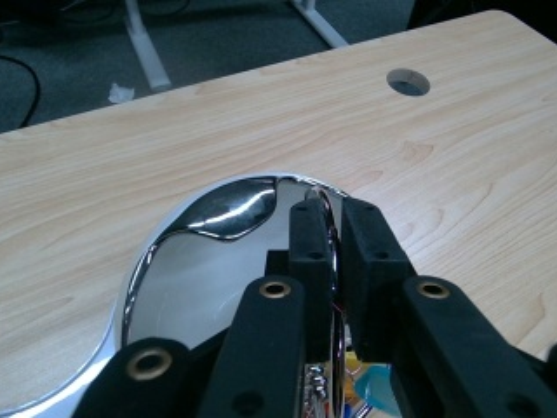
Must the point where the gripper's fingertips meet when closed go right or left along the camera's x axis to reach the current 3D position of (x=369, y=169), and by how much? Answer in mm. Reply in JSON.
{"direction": "right", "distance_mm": 68}

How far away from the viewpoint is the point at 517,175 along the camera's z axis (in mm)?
345

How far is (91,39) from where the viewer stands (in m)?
1.470

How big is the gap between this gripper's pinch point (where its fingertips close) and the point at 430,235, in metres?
0.216

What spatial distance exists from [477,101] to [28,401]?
46.4 cm

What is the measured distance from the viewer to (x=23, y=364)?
230mm

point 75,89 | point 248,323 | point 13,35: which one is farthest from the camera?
point 13,35

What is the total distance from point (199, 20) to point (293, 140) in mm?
1495

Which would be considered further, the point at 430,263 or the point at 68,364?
the point at 430,263

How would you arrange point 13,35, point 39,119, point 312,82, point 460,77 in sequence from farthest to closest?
point 13,35 > point 39,119 > point 460,77 > point 312,82

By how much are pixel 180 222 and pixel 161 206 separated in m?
0.153

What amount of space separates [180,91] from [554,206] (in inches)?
14.43

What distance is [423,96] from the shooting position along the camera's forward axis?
1.318 feet

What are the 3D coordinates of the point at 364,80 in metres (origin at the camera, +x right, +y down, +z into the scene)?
(0.095, -0.140, 0.410)

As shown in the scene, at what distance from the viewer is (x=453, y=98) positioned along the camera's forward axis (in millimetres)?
404

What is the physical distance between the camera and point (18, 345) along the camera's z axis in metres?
0.236

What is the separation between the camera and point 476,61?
448 millimetres

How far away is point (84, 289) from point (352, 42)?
65.13 inches

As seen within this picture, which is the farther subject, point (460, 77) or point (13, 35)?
point (13, 35)

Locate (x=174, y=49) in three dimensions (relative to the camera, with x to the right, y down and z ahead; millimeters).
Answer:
(-400, -617, 1478)

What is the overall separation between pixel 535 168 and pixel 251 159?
272 mm

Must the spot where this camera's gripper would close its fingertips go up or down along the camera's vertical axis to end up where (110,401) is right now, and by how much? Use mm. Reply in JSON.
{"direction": "down", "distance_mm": 18}

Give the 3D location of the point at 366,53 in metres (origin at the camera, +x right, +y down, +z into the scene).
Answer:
(0.104, -0.183, 0.440)

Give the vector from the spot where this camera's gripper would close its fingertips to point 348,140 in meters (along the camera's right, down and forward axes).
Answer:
(0.053, -0.073, 0.243)

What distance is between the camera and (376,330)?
0.080 meters

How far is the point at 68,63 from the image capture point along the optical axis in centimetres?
138.2

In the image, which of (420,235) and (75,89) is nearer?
(420,235)
